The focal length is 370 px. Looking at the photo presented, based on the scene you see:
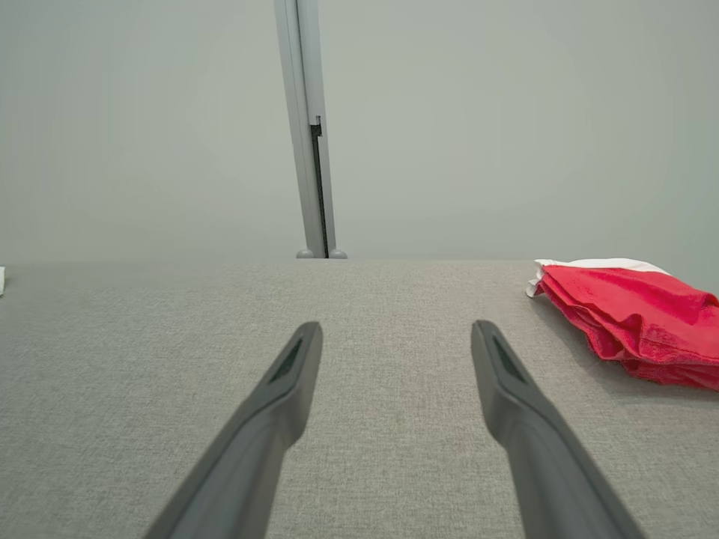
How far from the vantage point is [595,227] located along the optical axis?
29.41 inches

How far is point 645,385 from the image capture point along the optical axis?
242 mm

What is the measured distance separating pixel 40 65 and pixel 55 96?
5.4cm

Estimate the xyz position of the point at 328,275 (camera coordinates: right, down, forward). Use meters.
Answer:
(-0.035, 0.007, 0.424)

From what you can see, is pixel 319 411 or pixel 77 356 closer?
pixel 319 411

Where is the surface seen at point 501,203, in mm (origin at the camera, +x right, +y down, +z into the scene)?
(289, -134, 750)

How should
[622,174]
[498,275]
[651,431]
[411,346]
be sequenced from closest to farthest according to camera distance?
[651,431] → [411,346] → [498,275] → [622,174]

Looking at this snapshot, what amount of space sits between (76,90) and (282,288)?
2.185 ft

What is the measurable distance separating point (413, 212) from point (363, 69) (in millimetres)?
274

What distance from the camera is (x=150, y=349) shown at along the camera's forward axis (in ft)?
0.988

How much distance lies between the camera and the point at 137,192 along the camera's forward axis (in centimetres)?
81.6

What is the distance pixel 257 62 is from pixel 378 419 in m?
0.682

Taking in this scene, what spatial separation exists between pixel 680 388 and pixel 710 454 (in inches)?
2.22

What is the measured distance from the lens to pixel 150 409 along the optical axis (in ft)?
0.795

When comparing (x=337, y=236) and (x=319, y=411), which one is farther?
(x=337, y=236)

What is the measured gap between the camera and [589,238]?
2.486ft

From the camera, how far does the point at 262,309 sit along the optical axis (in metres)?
0.351

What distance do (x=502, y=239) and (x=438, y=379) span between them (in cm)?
59.9

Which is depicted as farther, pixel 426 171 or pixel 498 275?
pixel 426 171

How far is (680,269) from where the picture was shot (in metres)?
0.762

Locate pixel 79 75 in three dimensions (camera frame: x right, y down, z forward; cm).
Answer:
(-51.1, -35.5, 72.6)

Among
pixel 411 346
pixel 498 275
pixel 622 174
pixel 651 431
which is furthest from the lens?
pixel 622 174

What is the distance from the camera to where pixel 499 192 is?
29.15 inches
